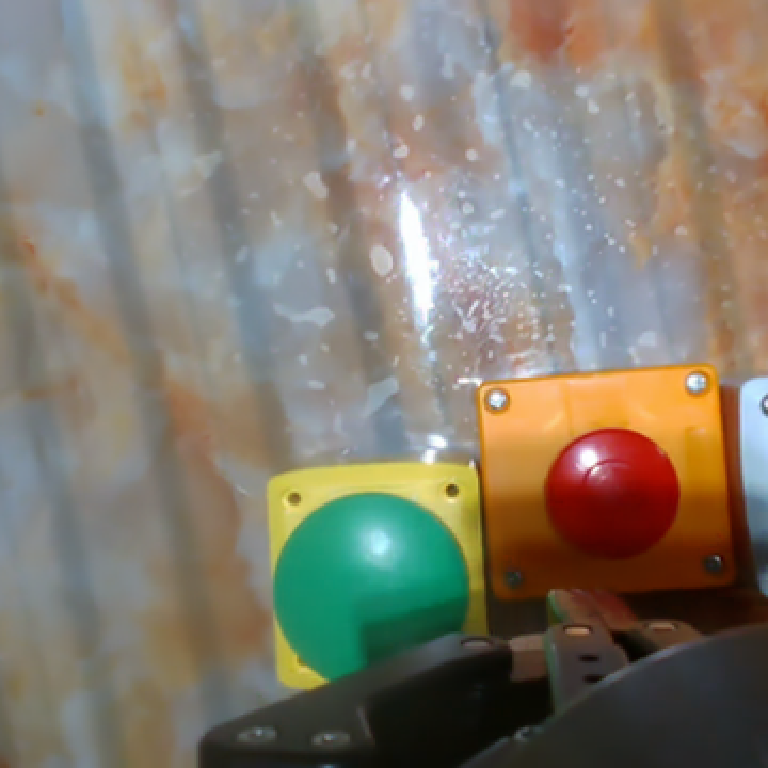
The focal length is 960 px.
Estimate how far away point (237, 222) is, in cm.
38.1
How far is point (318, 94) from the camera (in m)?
0.38
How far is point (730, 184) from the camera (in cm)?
37.2
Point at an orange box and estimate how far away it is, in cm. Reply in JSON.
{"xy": [658, 404], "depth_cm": 31.2}
